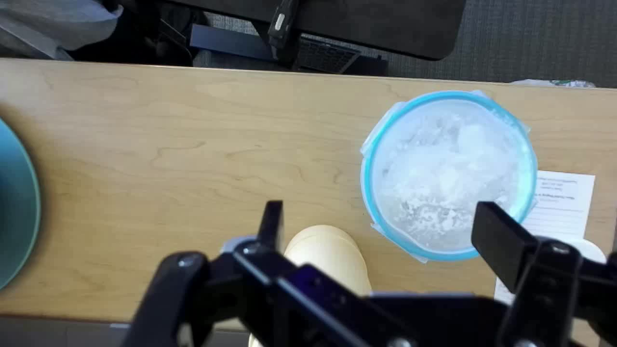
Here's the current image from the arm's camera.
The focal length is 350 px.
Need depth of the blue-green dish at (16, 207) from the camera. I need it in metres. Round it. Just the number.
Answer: 0.42
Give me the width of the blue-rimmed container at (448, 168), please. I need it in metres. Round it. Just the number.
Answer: 0.16
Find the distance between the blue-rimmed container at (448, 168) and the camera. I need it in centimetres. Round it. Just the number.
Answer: 34
